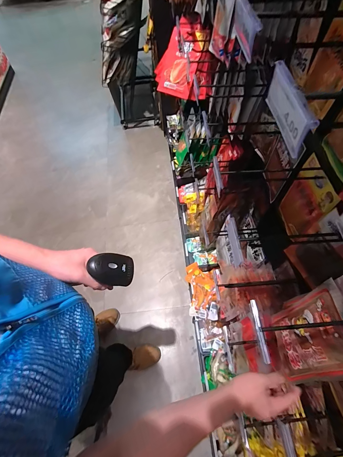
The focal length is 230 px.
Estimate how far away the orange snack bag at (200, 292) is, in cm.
120.7
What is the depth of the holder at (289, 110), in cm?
23.8
